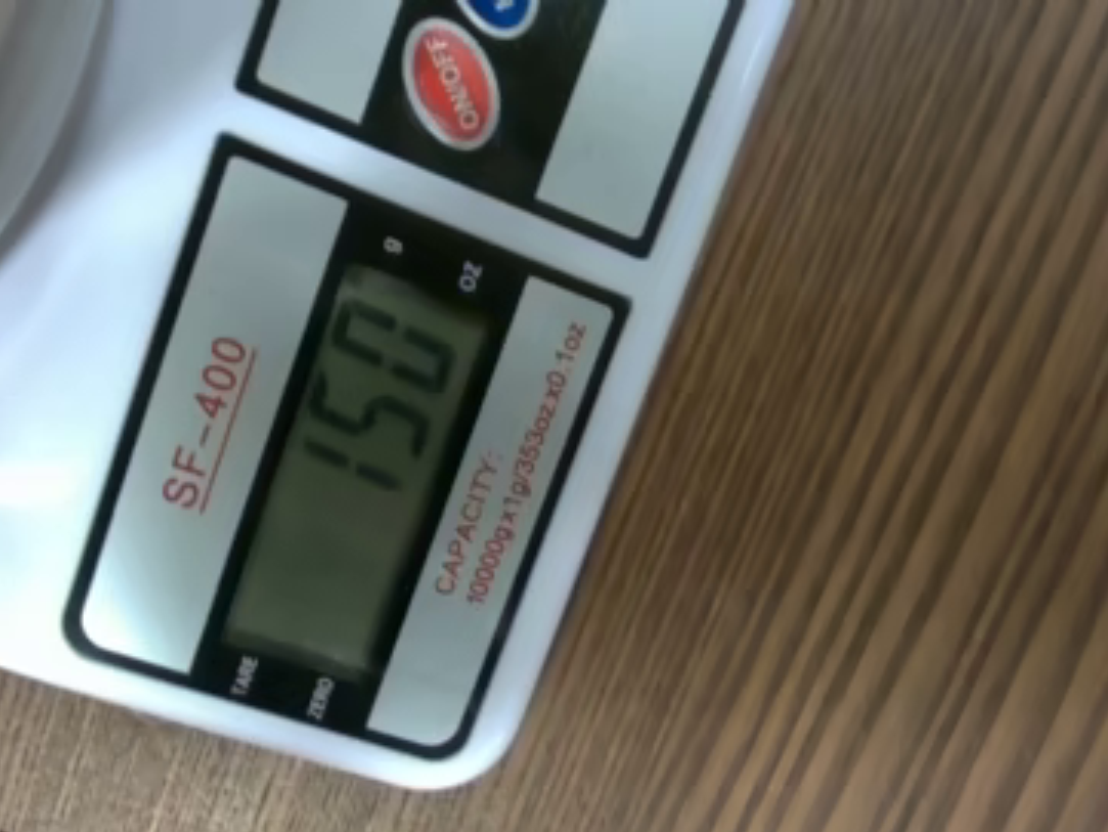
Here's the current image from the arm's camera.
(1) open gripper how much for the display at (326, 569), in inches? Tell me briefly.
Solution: To fit around the display at (326, 569), the fingers should spread 0.8 inches.
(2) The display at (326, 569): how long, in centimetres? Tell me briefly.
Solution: The longest visible dimension of the display at (326, 569) is 5.1 centimetres.
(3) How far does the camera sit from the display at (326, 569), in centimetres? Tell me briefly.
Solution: The distance from the camera to the display at (326, 569) is 13.2 centimetres.
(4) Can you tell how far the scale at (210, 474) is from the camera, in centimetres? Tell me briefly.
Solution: From the lens, the scale at (210, 474) is about 12.7 centimetres away.
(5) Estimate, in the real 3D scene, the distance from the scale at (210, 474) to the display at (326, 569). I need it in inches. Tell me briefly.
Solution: Straight-line distance, the scale at (210, 474) to the display at (326, 569): 0.8 inches.
